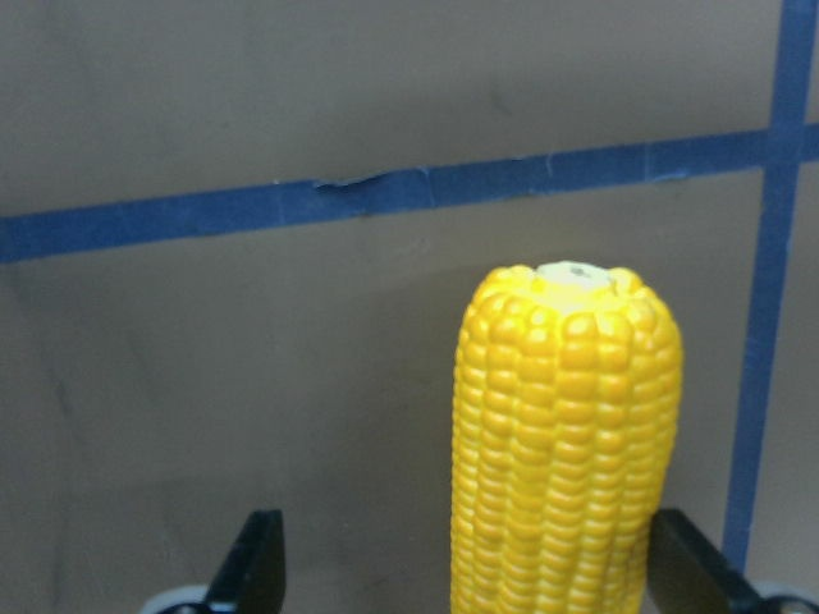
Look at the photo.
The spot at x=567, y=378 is 3.9 cm above the work surface.
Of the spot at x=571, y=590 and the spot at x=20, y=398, the spot at x=20, y=398 is lower.
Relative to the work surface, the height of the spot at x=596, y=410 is 4.1 cm.
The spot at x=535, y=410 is 3.7 cm above the work surface.
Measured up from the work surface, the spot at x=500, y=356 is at 3.2 cm.
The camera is 14.2 cm above the work surface.
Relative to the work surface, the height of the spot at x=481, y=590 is 3.2 cm.
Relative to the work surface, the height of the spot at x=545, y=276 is 2.2 cm.
